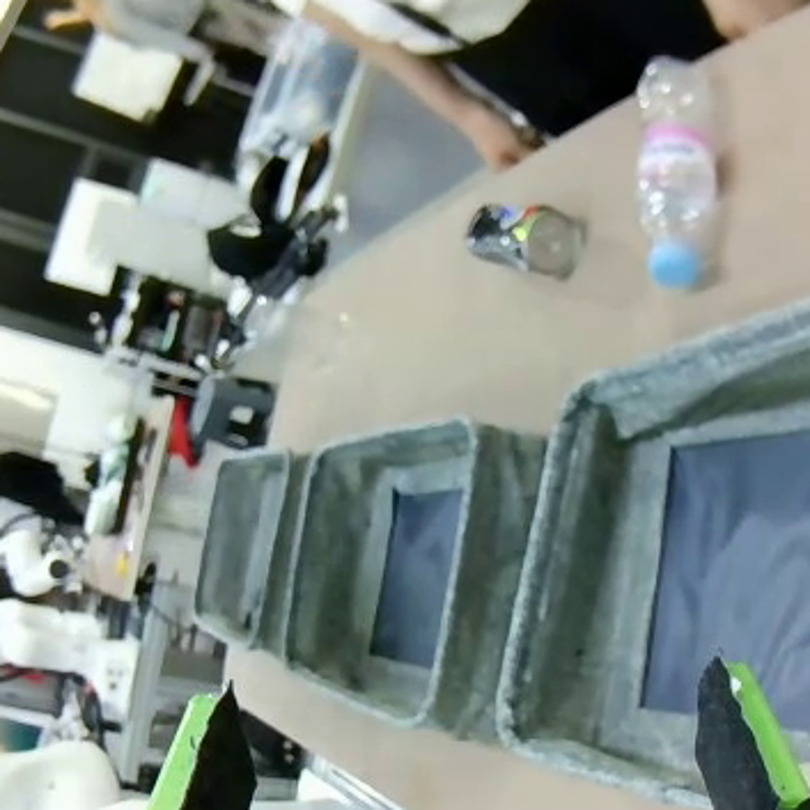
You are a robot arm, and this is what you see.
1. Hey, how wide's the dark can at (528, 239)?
49 mm
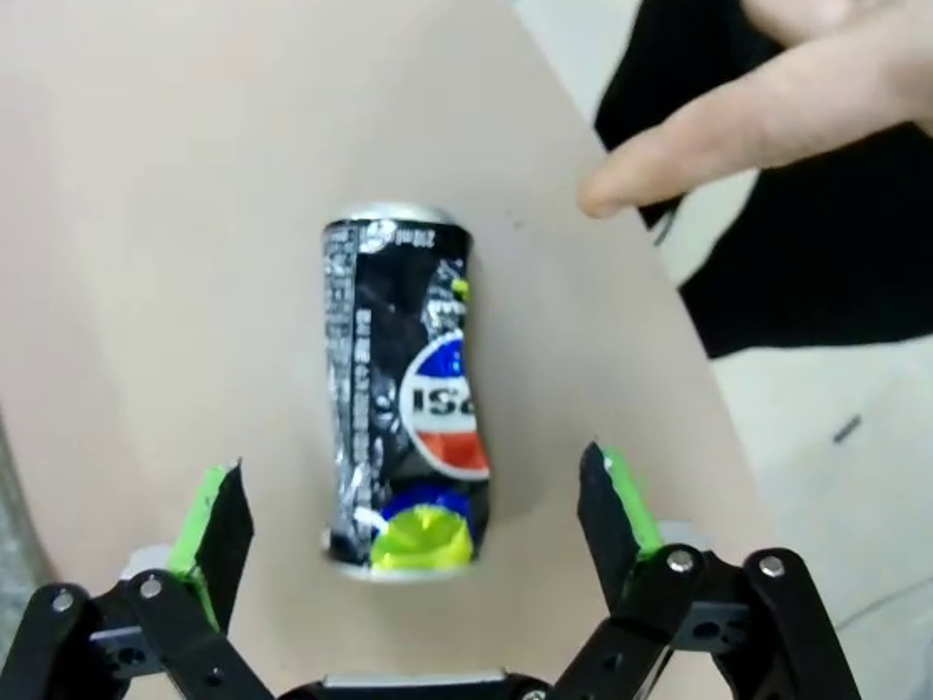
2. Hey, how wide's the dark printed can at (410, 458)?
41 mm
